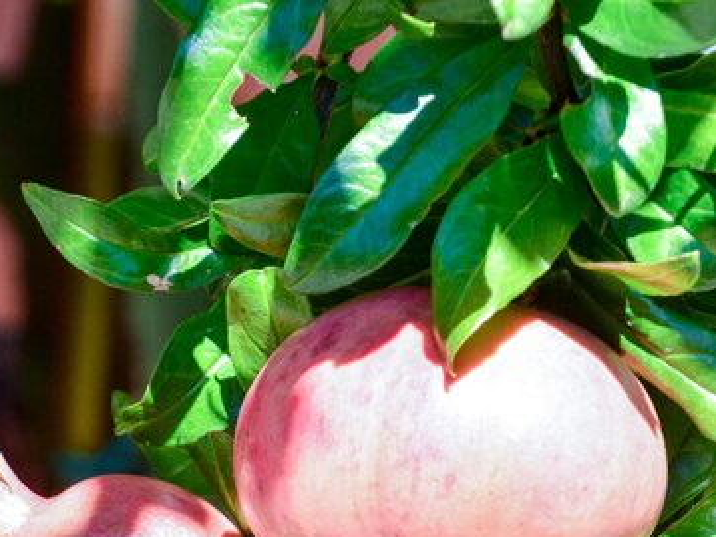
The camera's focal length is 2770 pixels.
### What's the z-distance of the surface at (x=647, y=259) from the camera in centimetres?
Roughly 59.0 centimeters.

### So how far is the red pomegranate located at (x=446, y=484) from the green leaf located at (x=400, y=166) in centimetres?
That's roughly 7.0 centimeters.

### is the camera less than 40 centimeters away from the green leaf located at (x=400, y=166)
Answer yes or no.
No.

